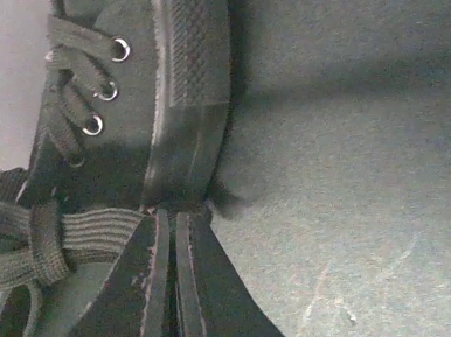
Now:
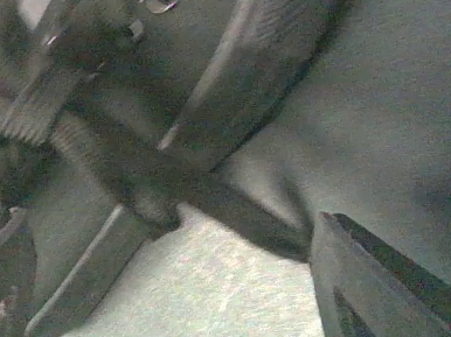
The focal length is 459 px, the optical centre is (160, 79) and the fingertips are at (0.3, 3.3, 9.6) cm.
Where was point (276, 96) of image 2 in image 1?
[221, 128]
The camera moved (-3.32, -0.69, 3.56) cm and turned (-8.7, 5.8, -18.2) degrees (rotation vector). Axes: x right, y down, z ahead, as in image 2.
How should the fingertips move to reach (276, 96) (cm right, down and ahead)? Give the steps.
In image 1: (221, 128)
Lens distortion: small
Corrected for the turn = (221, 128) rotated by (8.7, -5.8, 18.2) degrees = (167, 68)
Shift in x = 167 - 276 = -109 px
Pixels from centre = 167 - 160 = 7 px
Depth = (focal length × move right - pixels from centre × move ahead) / shift = (459 × (-3.32) - 7 × 3.56) / (-109) = (-1523.88 - 24.92) / (-109) = -1548.8 / (-109) = 14.2 cm
Right of the camera = (x - centre x) × depth / focal length = (276 - 160) × 14.2 / 459 = 3.6 cm
Down from the camera = (y - centre y) × depth / focal length = (96 - 79) × 14.2 / 459 = 0.5 cm
Offset = (right, down, depth) - fingertips = (3.6, 0.5, 14.2) - (0.3, 3.3, 9.6) = (3.3, -2.8, 4.6) cm
Would the fingertips close on that exact spot? no
